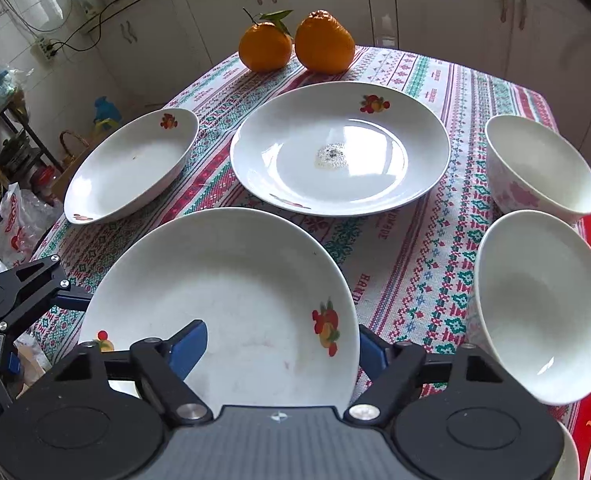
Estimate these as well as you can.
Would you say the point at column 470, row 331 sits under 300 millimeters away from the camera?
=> yep
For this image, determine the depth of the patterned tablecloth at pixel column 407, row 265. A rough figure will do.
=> 187 millimeters
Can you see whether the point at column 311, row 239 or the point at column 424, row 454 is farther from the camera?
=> the point at column 311, row 239
